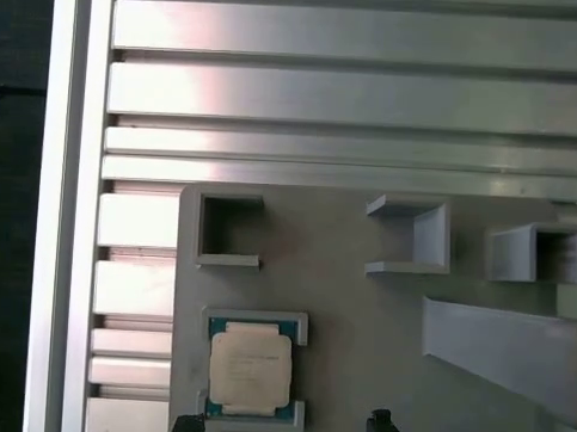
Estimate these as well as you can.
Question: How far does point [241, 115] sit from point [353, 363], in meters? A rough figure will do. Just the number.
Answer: 0.16

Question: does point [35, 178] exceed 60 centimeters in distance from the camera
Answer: Yes

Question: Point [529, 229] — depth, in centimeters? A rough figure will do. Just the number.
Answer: 24

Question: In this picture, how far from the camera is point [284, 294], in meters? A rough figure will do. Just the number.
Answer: 0.27

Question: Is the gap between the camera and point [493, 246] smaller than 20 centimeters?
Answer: No

